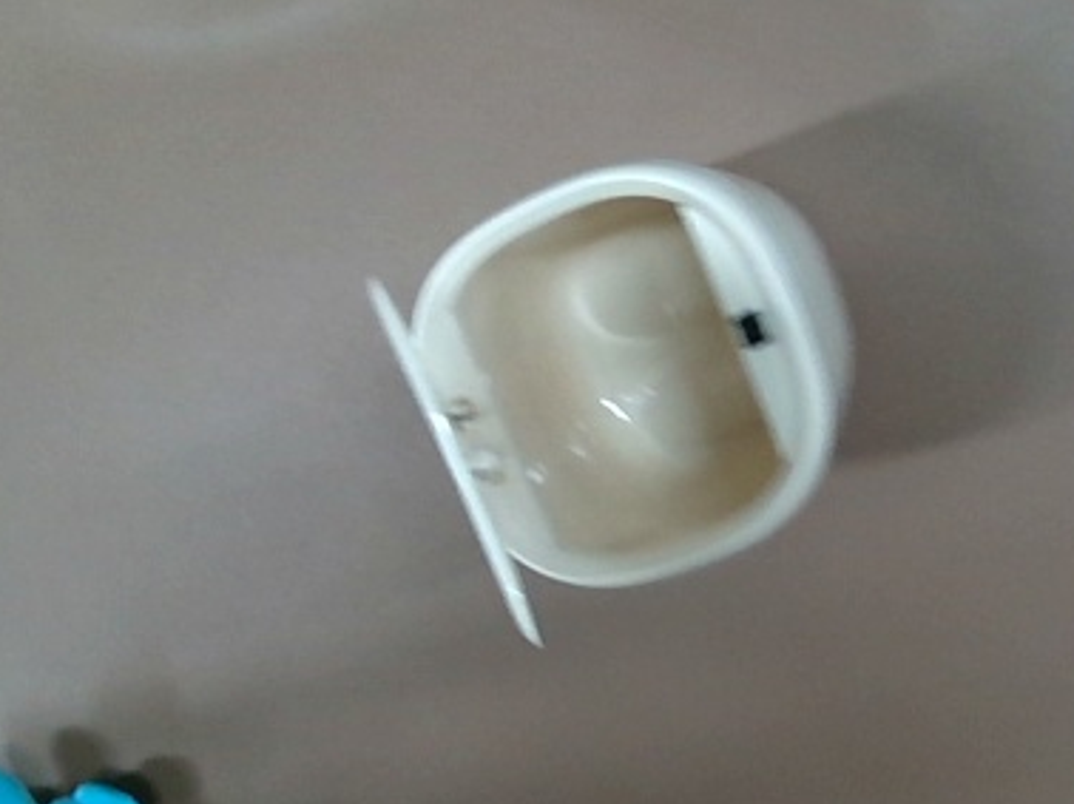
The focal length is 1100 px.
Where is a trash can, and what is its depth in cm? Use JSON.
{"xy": [629, 376], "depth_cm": 47.5}
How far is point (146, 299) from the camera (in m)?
0.557
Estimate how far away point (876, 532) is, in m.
0.480
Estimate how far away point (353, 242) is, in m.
0.513
